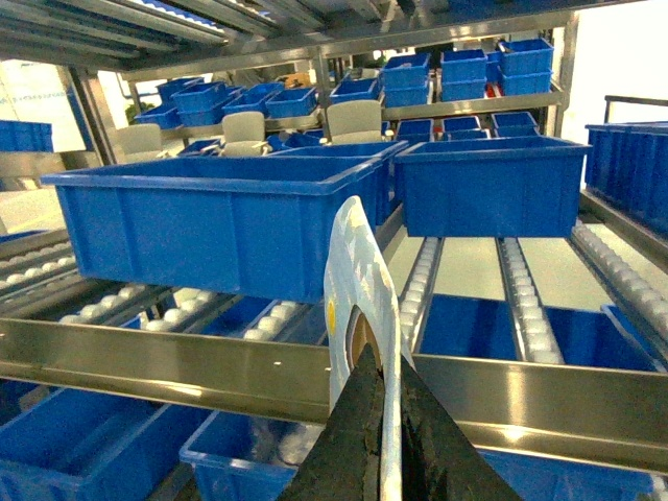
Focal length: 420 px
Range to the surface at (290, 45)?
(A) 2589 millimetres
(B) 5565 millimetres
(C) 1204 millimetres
C
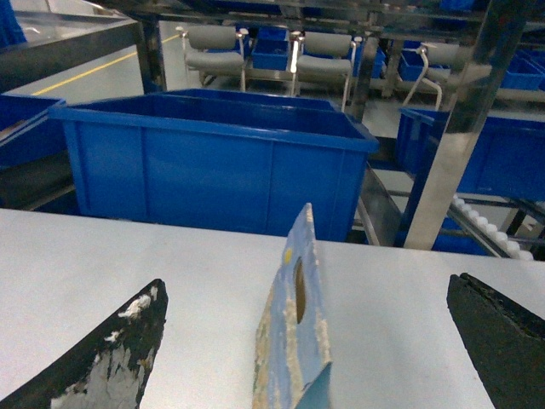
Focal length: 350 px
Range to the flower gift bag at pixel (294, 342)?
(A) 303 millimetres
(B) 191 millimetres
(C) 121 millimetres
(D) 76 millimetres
B
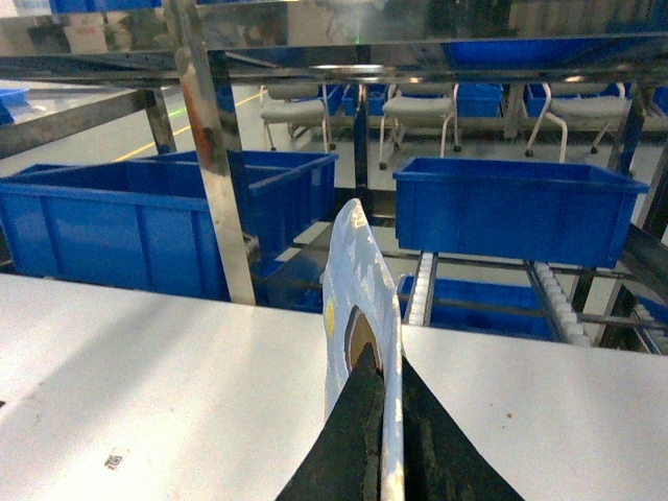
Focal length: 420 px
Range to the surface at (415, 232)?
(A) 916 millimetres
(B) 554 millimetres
A
